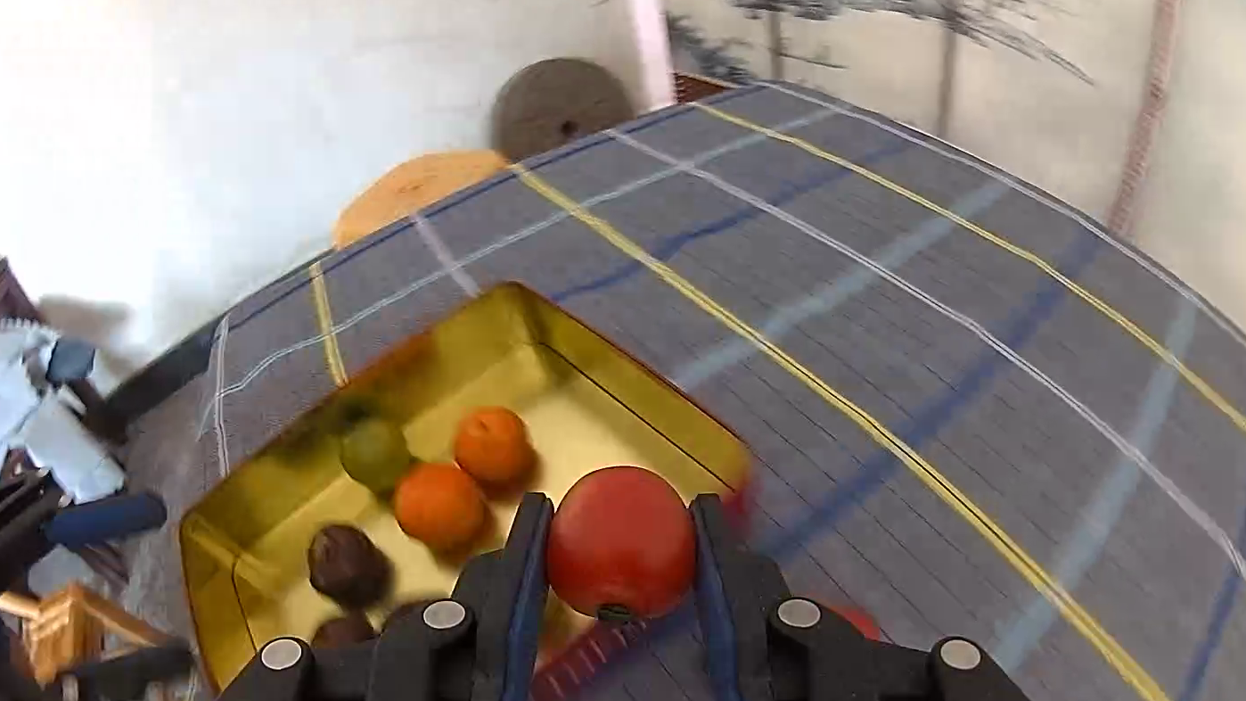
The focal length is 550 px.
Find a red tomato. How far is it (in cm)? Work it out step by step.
Position in the image: (621, 542)
Endpoints: (547, 543), (695, 543)
Size in pixels = 695 - 547 = 148 px
Actual size ≈ 2.9 cm
Depth = focal length × actual size / size in pixels = 550 × 2.9 / 148 = 10.8 cm
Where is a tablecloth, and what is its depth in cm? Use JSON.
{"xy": [936, 476], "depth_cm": 22.3}
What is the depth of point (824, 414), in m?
0.26
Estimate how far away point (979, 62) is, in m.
0.71
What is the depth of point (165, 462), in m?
1.20
